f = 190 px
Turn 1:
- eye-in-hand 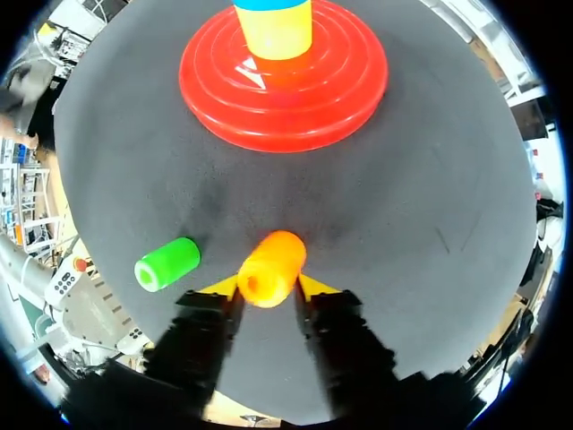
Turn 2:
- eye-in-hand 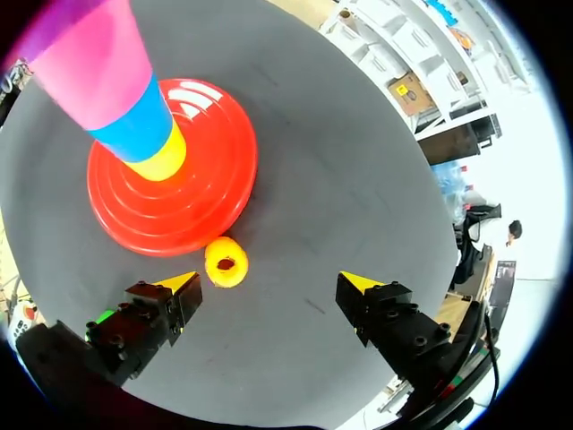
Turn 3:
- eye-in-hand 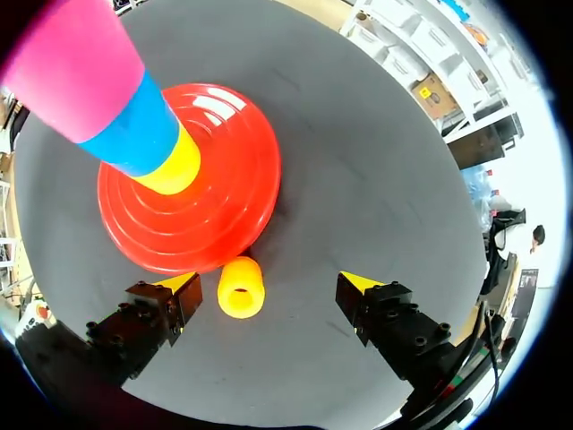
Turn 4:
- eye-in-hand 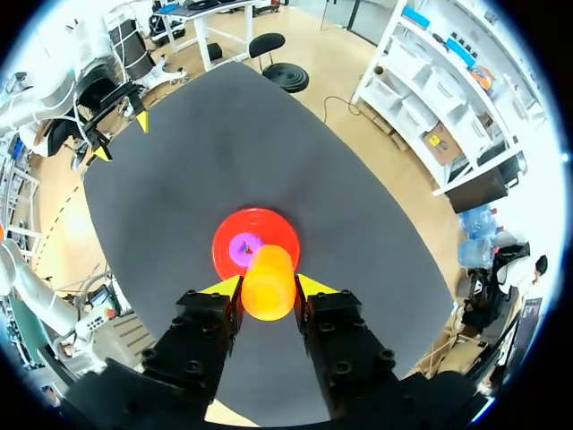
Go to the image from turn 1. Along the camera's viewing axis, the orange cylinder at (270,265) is 87 millimeters out.
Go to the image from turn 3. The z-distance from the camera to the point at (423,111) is 208 millimeters.
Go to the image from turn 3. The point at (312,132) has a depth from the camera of 170 millimeters.
